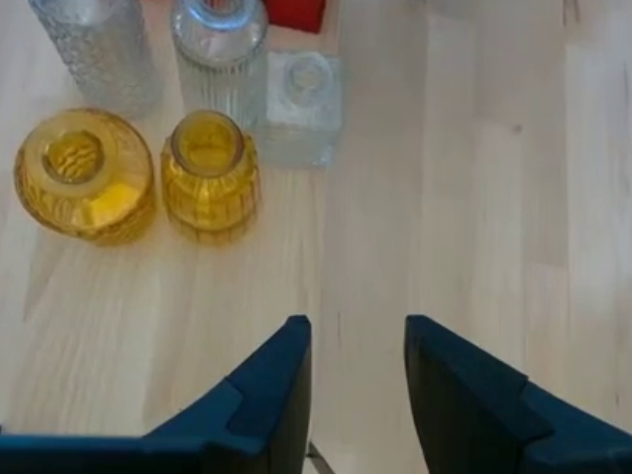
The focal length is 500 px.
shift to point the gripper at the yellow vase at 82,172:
left 12.5 cm, then up 0.5 cm
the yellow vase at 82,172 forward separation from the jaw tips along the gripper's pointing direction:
15.3 cm
